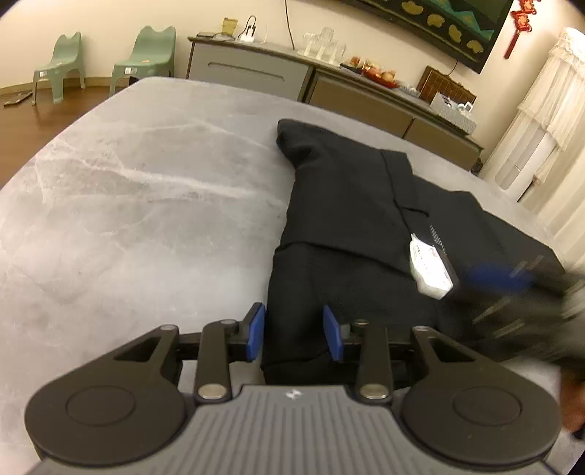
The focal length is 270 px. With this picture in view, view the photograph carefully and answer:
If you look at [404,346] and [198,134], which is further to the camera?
[198,134]

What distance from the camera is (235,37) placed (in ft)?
3.617

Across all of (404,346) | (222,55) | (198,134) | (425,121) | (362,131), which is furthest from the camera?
(425,121)

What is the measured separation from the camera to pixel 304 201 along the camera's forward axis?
20.2 cm

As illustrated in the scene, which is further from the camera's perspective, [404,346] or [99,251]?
[99,251]

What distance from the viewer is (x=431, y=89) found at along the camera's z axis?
1.367m

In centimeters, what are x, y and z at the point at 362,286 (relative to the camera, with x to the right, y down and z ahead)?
(4.2, 2.3, 16.6)

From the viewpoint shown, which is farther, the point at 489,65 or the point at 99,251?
the point at 489,65

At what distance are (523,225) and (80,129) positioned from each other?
0.883m

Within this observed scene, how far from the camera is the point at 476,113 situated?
144.5 centimetres

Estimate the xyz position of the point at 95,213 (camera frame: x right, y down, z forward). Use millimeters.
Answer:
(-158, -29, 172)

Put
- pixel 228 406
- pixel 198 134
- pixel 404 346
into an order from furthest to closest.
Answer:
pixel 198 134, pixel 404 346, pixel 228 406

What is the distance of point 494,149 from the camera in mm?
1601

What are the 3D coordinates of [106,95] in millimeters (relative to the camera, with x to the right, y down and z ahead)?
(-1245, -1016, 1259)

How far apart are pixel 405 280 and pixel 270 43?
1572mm

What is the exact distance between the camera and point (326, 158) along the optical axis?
0.239 m

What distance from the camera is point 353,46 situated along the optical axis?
1262 millimetres

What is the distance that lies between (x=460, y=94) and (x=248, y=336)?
198.4 centimetres

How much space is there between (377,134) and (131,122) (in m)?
0.419

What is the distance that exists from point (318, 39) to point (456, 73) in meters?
0.964

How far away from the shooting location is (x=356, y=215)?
0.202m

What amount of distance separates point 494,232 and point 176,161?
1.492 ft

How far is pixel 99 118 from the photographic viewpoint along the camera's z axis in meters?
0.250
